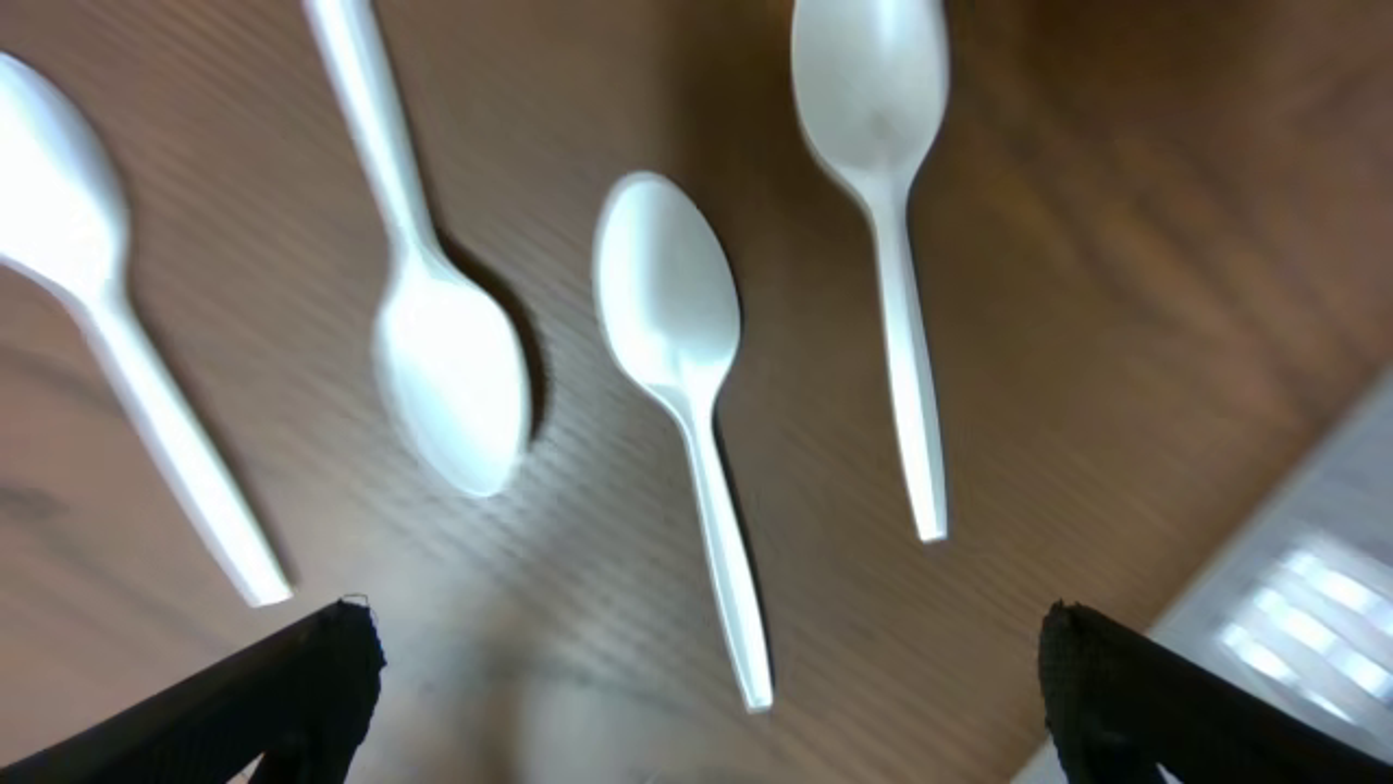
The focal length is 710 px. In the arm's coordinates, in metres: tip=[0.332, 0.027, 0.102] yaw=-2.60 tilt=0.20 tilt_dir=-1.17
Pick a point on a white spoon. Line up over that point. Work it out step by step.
White spoon: pixel (664, 286)
Spot straight below the gripper: (688, 409)
Offset right in the picture ≈ -0.007 m
Offset up in the picture ≈ 0.036 m
Picture right, in the arm's axes = (cos(yaw), sin(yaw)) = (cos(-2.60), sin(-2.60)) = (-0.857, -0.516)
Picture up, in the arm's axes = (-sin(yaw), cos(yaw)) = (0.516, -0.857)
Move = offset right * picture right + offset up * picture up = -0.007 * (-0.857, -0.516) + 0.036 * (0.516, -0.857) = (0.025, -0.027) m
Target = tip + move = (0.332, 0.027) + (0.025, -0.027) = (0.357, 0.000) m
Length of the move = sqrt(0.025^2 + (-0.027)^2) = 0.037 m
Lined up before moving (within 0.02 m)? 0.037 >= 0.02, so no
